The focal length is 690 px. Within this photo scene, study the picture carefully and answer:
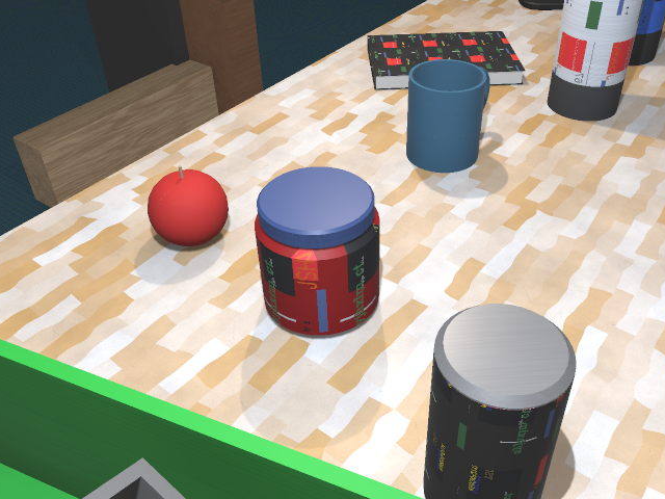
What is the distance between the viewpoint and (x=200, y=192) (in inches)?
21.66

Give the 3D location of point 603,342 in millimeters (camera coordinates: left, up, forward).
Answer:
(-192, -66, 481)

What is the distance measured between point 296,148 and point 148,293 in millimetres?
238

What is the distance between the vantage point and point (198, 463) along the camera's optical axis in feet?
1.01

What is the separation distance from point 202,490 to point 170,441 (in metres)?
0.03

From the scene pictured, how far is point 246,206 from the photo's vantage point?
0.63m

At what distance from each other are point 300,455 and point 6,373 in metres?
0.16

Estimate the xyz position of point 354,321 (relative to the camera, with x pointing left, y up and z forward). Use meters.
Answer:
(-0.016, -0.051, 0.492)

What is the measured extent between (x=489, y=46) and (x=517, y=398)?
64.4cm

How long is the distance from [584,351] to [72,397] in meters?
0.33

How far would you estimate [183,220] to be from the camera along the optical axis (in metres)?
0.55

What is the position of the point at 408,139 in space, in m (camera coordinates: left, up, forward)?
(-0.074, 0.106, 0.668)

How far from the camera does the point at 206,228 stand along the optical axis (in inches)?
21.91

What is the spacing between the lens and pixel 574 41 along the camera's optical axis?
68.9cm

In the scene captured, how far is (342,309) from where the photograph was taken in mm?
478

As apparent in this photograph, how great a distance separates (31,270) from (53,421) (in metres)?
0.25

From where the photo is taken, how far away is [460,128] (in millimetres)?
631

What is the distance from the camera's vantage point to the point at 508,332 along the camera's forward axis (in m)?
0.33
